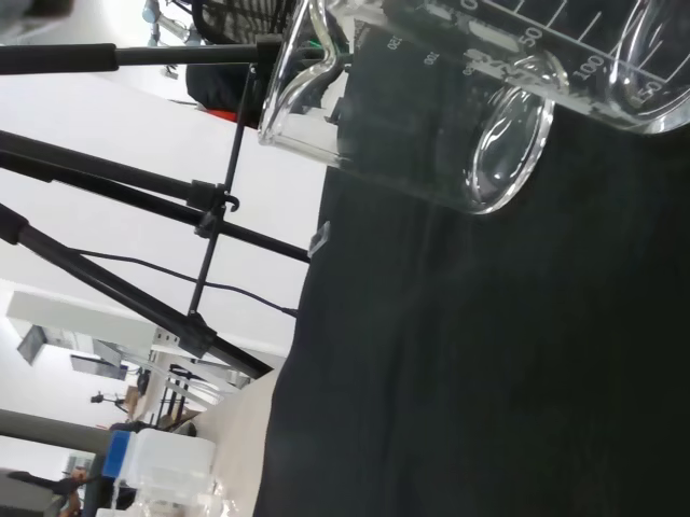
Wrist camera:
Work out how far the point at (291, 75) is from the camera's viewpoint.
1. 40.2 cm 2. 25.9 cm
2
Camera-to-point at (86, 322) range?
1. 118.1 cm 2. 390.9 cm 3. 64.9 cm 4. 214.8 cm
4
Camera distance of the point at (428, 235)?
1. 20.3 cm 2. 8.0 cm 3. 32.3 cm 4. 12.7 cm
3
